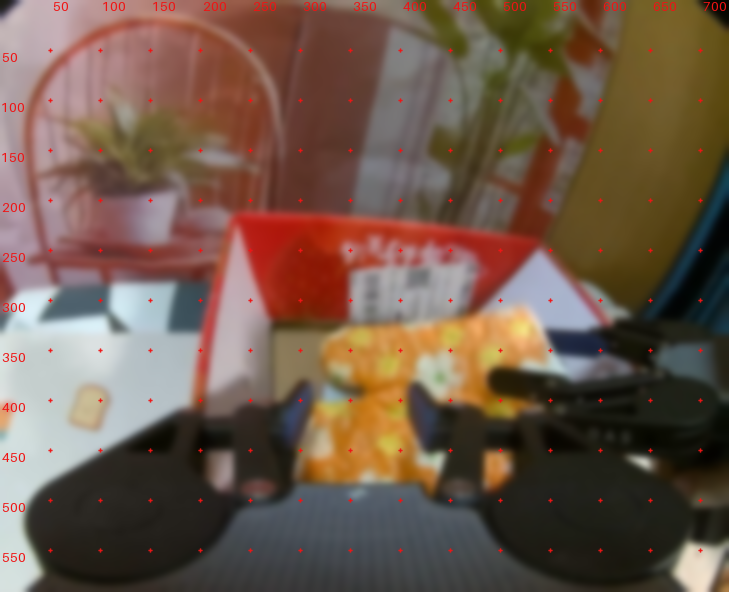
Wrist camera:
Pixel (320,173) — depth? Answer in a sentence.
The z-distance from the camera to pixel (320,173) is 44.7 centimetres.
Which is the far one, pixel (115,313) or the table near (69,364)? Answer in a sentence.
Between pixel (115,313) and the table near (69,364), the more distant from the lens is pixel (115,313).
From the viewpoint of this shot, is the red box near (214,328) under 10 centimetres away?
no
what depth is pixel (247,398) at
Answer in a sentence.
The image puts pixel (247,398) at a depth of 20.1 centimetres.
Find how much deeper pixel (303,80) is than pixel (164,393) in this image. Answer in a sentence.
Seen from the camera, pixel (303,80) lies further off than pixel (164,393) by about 8.8 centimetres.
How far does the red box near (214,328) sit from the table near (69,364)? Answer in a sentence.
A straight line from the table near (69,364) to the red box near (214,328) would be 23.7 centimetres long.
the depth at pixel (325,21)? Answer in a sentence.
The distance between the lens and pixel (325,21) is 29.6 centimetres.
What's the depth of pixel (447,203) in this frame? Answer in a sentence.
The distance from the camera to pixel (447,203) is 51.5 centimetres.
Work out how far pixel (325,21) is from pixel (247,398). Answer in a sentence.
The vector from pixel (325,21) to pixel (247,398) has a length of 40.6 centimetres.
